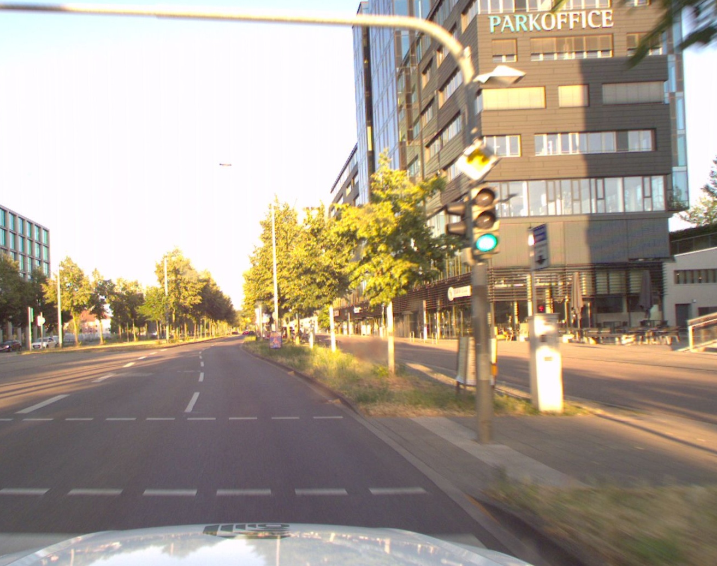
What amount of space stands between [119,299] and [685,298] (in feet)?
215

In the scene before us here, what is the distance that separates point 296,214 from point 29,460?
3479 cm

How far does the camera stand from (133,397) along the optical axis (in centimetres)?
1100

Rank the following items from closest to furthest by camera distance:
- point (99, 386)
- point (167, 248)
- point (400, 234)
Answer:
point (400, 234) < point (99, 386) < point (167, 248)

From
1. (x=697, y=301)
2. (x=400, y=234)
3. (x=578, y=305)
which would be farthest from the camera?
(x=697, y=301)

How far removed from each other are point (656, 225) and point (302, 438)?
4030 centimetres

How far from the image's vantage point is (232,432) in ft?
23.9

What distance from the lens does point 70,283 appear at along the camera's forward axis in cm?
5376

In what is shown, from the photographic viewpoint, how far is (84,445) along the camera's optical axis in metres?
6.23

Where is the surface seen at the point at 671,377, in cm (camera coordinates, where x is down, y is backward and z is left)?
(242, -1523, -753)

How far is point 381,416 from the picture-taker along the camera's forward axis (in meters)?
8.85

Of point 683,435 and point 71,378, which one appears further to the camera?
point 71,378

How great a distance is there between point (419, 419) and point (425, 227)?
4.97 m

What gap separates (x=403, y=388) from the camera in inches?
478

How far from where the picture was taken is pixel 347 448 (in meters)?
6.56

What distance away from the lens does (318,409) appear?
377 inches

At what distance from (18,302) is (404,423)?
2642 inches

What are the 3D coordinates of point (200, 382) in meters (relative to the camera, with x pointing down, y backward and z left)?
(2.78, -14.36, 4.54)

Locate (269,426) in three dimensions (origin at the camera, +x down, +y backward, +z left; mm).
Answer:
(2153, -7880, 1385)

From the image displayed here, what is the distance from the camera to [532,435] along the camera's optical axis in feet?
25.3

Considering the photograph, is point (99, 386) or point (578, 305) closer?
point (99, 386)

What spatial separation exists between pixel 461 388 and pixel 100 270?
207 ft

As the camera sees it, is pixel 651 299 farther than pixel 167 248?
No
